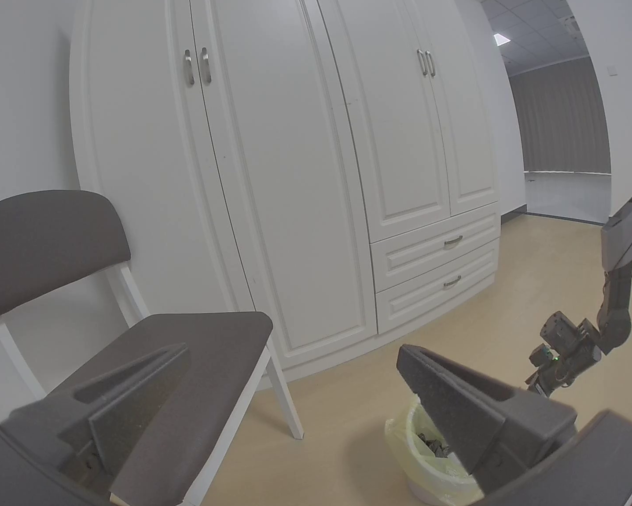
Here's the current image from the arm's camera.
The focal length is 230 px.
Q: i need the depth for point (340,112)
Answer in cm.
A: 60.3 cm.
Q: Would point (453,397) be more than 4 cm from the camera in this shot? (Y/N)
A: Y.
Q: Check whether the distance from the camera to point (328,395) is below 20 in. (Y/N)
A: N.
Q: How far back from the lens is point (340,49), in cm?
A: 55.2 cm.
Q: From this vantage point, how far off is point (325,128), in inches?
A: 23.6 in.
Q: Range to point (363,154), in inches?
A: 25.9 in.
